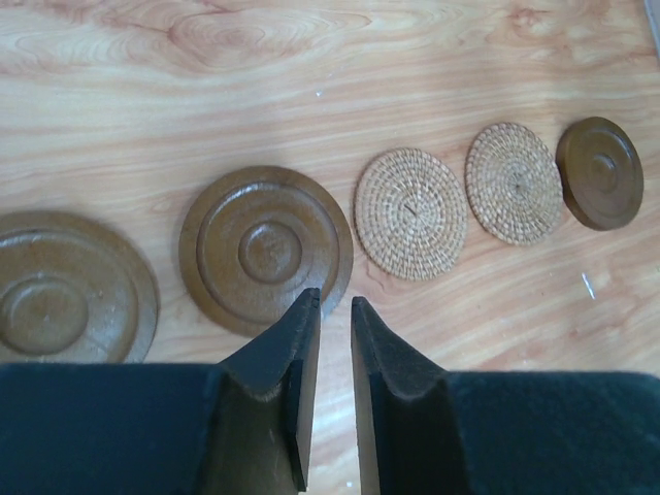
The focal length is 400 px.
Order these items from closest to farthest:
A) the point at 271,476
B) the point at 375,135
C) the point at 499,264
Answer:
the point at 271,476
the point at 375,135
the point at 499,264

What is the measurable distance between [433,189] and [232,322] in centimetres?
17.7

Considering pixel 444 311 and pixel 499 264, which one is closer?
pixel 444 311

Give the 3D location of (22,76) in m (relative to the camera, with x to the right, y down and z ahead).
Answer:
(-0.174, -0.096, 0.220)

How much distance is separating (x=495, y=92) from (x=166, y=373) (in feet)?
1.261

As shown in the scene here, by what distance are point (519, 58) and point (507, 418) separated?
41.7 cm

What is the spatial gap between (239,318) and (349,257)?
0.265 ft

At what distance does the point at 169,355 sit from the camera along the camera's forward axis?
233 millimetres

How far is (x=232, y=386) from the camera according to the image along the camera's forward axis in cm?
4.0

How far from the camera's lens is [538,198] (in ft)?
1.153

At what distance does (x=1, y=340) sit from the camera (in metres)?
0.199

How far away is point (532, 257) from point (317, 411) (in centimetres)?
22.5

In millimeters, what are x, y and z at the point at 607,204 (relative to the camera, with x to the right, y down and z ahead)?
(259, -44, 380)

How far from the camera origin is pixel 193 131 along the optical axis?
9.91 inches

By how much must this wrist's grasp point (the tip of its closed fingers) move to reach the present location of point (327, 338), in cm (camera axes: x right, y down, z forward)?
(-0.5, 4.0, 12.2)

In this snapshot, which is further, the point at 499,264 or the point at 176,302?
the point at 499,264

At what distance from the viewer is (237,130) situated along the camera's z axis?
263 millimetres

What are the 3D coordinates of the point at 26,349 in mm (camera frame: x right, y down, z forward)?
(-158, 50, 203)

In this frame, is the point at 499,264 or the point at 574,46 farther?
the point at 574,46

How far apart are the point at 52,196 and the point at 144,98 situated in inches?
3.08

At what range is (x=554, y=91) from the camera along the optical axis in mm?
381

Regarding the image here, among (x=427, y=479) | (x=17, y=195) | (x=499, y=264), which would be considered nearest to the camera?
(x=427, y=479)

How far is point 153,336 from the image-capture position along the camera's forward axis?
226mm

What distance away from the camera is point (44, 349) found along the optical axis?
0.206m

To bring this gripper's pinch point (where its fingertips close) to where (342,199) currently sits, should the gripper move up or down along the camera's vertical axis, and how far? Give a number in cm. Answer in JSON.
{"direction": "up", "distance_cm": 5.5}

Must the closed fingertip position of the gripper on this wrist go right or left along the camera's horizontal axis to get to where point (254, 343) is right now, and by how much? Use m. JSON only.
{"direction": "left", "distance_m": 0.018}

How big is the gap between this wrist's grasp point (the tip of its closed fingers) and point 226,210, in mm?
125
